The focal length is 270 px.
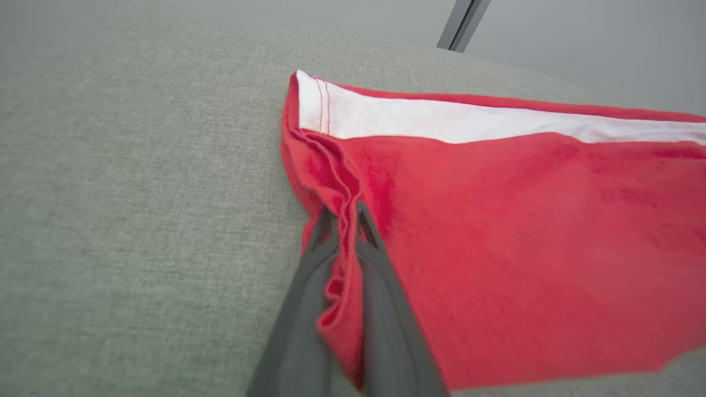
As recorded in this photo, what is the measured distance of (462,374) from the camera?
0.314ft

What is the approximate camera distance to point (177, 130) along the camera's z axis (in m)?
0.14

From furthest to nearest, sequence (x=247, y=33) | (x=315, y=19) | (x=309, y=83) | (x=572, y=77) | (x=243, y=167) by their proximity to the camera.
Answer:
(x=572, y=77) → (x=315, y=19) → (x=247, y=33) → (x=309, y=83) → (x=243, y=167)

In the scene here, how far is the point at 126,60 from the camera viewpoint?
17.0cm

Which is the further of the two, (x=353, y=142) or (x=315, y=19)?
(x=315, y=19)

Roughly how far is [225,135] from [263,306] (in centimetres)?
9.1

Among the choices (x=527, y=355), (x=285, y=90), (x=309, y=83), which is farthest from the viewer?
(x=285, y=90)

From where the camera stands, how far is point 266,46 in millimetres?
212

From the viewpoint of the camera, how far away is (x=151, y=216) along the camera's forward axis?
0.11 meters

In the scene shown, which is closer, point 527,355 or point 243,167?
point 527,355

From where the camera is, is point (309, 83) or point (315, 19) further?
point (315, 19)

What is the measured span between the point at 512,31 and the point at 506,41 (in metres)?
0.02

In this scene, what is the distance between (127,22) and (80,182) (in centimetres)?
17.4

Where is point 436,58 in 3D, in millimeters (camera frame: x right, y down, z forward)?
(82, -129, 264)

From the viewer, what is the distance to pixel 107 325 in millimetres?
85

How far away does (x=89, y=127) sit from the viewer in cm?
13.0

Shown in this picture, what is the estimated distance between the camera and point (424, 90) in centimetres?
20.8

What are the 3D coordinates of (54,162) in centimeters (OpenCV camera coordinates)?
(-13.6, -1.2, 11.5)

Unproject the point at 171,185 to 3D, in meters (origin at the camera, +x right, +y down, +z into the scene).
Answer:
(-0.082, -0.002, 0.119)

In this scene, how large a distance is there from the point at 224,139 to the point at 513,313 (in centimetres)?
15.4

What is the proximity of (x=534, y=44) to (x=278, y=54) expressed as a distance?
0.61 metres

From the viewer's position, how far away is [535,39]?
559 mm

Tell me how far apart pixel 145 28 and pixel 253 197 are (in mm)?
193
